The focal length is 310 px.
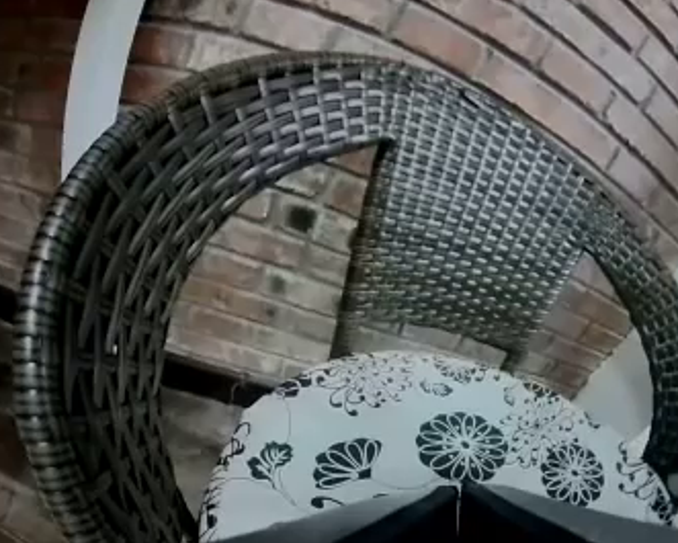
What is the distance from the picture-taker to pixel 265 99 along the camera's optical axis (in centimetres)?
19.6

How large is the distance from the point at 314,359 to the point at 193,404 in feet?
1.057

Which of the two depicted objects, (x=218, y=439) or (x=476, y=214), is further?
(x=218, y=439)

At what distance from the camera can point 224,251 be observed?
52.3cm

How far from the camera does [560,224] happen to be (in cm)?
30.6

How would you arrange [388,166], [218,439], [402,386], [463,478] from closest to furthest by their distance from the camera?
[463,478] < [388,166] < [402,386] < [218,439]

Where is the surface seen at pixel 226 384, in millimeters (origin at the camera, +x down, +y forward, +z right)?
(224, 652, -245)

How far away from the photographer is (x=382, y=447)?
0.761 feet

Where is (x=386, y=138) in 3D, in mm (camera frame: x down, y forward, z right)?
(-116, 266, 35)

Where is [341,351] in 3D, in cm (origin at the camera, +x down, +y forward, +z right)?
(8.2, 32.3, 0.0)

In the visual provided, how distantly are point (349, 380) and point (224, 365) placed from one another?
0.431m

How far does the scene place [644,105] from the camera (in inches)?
11.78

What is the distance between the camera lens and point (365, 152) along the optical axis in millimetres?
423

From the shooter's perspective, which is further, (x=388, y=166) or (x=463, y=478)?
(x=388, y=166)

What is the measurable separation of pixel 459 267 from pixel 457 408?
0.520 ft

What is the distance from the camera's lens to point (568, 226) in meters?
0.304

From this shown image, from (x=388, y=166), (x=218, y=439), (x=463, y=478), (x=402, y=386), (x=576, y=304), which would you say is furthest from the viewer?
(x=218, y=439)

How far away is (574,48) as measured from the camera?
30.3 cm

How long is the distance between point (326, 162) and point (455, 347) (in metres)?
0.385

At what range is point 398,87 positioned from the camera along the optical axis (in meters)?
0.258

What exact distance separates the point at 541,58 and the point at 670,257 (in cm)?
45.8

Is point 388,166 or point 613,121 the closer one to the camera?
point 388,166

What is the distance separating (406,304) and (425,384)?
92 millimetres
